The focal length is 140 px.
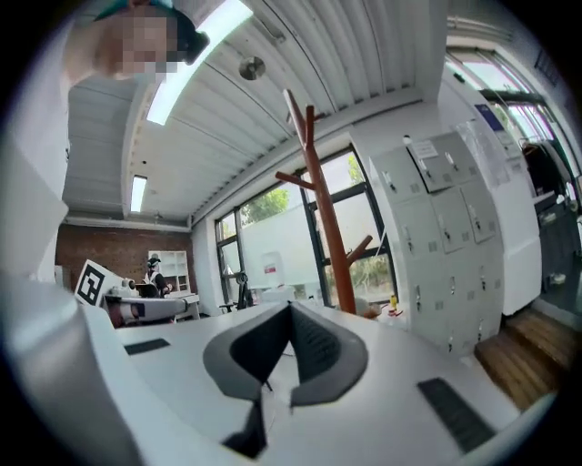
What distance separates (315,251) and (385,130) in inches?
72.89

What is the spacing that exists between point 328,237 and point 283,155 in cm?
205.2

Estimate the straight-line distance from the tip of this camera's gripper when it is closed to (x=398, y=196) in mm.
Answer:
1154

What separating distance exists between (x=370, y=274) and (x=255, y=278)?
6.596ft

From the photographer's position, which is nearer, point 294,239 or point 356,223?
point 356,223

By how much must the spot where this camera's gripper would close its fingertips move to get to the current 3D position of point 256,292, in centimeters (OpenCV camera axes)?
(-73.4, 116.9, 256.4)

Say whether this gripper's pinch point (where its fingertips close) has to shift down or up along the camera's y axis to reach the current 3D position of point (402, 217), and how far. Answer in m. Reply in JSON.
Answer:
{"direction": "up", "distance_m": 0.176}

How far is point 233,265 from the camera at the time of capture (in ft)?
9.697

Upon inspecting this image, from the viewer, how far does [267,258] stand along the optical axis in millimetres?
1690

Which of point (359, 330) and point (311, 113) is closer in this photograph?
point (359, 330)

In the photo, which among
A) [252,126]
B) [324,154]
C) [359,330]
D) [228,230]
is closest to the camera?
[359,330]

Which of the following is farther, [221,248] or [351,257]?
[221,248]

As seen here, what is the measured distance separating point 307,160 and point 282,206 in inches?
82.20

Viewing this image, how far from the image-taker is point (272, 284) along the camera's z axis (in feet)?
5.401

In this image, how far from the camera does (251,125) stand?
149.7 cm

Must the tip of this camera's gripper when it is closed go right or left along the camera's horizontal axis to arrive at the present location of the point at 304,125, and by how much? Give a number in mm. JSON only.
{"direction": "right", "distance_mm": 38}

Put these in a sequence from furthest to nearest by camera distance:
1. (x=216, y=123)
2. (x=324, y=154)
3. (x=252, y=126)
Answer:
(x=324, y=154) → (x=252, y=126) → (x=216, y=123)

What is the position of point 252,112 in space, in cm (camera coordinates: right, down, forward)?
(-49.3, -148.6, 131.9)

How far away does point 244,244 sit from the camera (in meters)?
2.761

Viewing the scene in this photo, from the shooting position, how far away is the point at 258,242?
2.559 metres

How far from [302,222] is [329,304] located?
50.21 inches

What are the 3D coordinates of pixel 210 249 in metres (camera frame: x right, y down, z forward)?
(-2.014, 0.394, 3.062)

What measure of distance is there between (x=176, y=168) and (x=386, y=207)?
2938 mm

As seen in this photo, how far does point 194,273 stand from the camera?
10.878 ft

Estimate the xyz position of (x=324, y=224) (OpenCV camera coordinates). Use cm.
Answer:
(6.4, -1.9, 27.4)

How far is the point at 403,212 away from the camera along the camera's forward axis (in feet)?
2.768

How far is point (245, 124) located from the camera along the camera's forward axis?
1.459 m
